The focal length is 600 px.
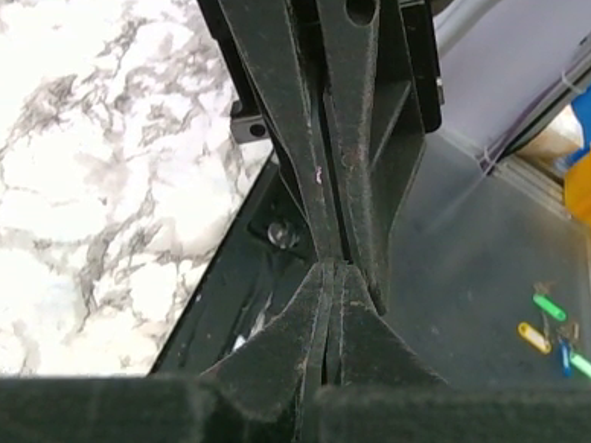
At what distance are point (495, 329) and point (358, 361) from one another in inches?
26.25

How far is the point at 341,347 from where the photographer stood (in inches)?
3.63

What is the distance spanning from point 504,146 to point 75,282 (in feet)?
2.099

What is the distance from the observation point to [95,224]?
53.5cm

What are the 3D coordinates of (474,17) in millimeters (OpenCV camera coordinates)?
(159, -181, 510)

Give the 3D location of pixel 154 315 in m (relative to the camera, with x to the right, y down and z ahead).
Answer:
(-0.115, 0.078, 0.512)

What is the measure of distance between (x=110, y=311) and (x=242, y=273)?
12.9 cm

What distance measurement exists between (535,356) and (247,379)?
0.709m

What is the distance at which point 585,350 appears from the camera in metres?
0.758

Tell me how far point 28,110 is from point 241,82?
1.404ft

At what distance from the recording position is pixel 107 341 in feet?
1.580

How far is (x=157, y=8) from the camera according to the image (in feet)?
2.447

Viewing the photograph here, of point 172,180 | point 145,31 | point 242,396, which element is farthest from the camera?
point 145,31

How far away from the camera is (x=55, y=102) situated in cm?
59.1

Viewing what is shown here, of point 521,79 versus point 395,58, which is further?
point 521,79

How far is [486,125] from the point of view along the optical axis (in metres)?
0.891

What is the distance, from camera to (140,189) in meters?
0.579

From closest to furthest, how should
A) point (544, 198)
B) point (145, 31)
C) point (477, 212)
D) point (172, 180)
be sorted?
point (172, 180), point (145, 31), point (477, 212), point (544, 198)

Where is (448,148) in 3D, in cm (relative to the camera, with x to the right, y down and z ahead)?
(23.3, -11.1, 88.6)

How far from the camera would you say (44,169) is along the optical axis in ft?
1.785

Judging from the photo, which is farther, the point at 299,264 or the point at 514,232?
the point at 514,232

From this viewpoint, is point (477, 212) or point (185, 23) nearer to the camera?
point (185, 23)

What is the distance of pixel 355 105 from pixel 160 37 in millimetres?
617
